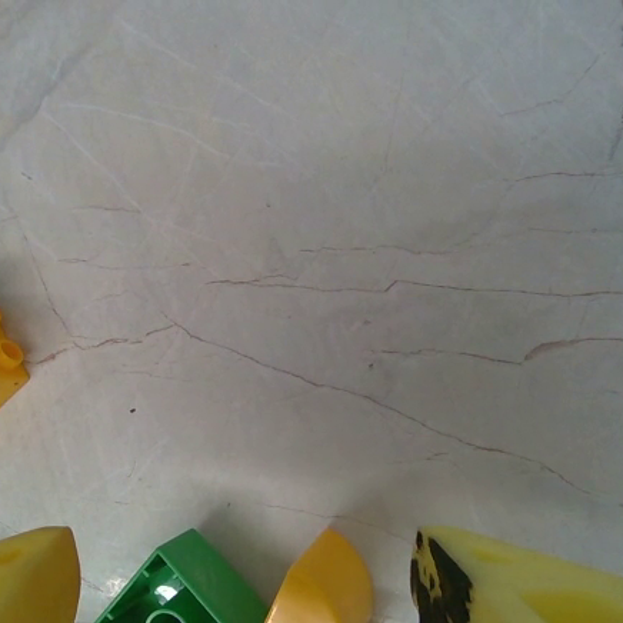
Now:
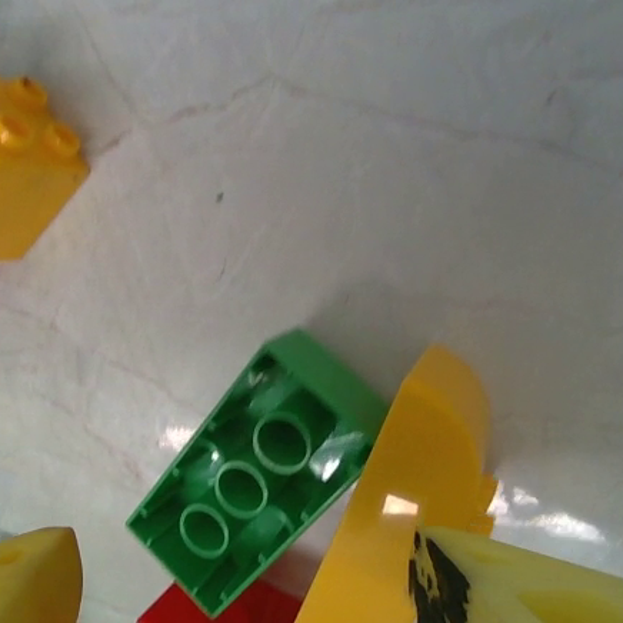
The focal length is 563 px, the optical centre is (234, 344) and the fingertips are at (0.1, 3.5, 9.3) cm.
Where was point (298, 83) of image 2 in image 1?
[195, 332]
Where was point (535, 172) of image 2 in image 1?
[364, 417]
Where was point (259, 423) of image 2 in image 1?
[149, 617]
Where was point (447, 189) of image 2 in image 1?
[303, 423]
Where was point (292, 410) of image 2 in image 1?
[177, 608]
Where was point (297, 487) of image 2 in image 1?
out of view
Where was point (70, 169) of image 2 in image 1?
[12, 378]
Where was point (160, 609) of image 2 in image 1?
out of view
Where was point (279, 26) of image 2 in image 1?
[182, 289]
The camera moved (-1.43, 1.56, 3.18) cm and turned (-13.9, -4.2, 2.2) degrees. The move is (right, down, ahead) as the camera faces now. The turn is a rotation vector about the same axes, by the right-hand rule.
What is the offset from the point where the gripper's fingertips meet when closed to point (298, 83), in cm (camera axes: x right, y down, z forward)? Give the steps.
In image 1: (195, 332)
Lens distortion: small
Without the rotation = (195, 332) rotated by (13.9, 4.2, -2.2) degrees = (233, 193)
Disparity in y = 193 - 83 = 110 px
Pixels from centre = 193 - 344 = -151 px
Depth = (focal length * move down - pixels from centre * move ahead) / disparity = (563 * 1.56 - (-151) * 3.18) / 110 = (878.28 - (-480.18)) / 110 = 1358.46 / 110 = 12.3 cm
Right of the camera = (x - centre x) * depth / focal length = (298 - 234) * 12.3 / 563 = 1.4 cm
Down from the camera = (y - centre y) * depth / focal length = (83 - 344) * 12.3 / 563 = -5.7 cm
From the fingertips = (right, down, depth) - fingertips = (1.4, -5.7, 12.3) - (0.1, 3.5, 9.3) = (1.3, -9.2, 3.0) cm
Is that point where the fingertips would close? no
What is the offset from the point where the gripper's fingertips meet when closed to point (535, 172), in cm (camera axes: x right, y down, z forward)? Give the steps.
In image 1: (364, 417)
Lens distortion: small
Without the rotation = (364, 417) rotated by (13.9, 4.2, -2.2) degrees = (408, 274)
Disparity in x = 408 - 535 = -127 px
Pixels from centre = 408 - 234 = 174 px
Depth = (focal length * move right - pixels from centre * move ahead) / disparity = (563 * (-1.43) - 174 * 3.18) / (-127) = (-805.09 - 553.32) / (-127) = -1358.41 / (-127) = 10.7 cm
Right of the camera = (x - centre x) * depth / focal length = (535 - 234) * 10.7 / 563 = 5.7 cm
Down from the camera = (y - centre y) * depth / focal length = (172 - 344) * 10.7 / 563 = -3.3 cm
From the fingertips = (right, down, depth) - fingertips = (5.7, -3.3, 10.7) - (0.1, 3.5, 9.3) = (5.6, -6.8, 1.4) cm
Is that point where the fingertips would close? no
